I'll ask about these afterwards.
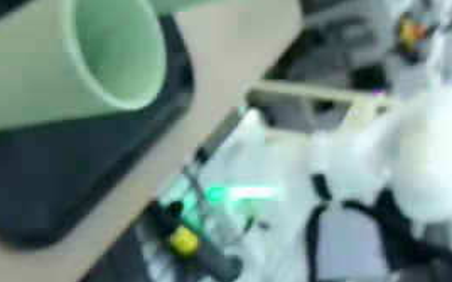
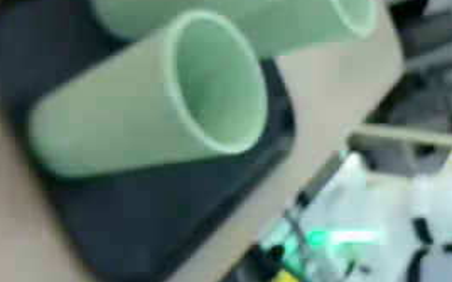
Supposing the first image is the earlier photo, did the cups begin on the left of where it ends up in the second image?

Yes

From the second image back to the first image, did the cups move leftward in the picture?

Yes

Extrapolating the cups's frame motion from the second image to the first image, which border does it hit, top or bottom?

Top

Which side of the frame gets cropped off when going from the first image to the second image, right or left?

Right

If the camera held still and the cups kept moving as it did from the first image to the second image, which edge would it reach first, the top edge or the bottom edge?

The bottom edge

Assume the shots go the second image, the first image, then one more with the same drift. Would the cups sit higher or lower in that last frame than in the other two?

Higher

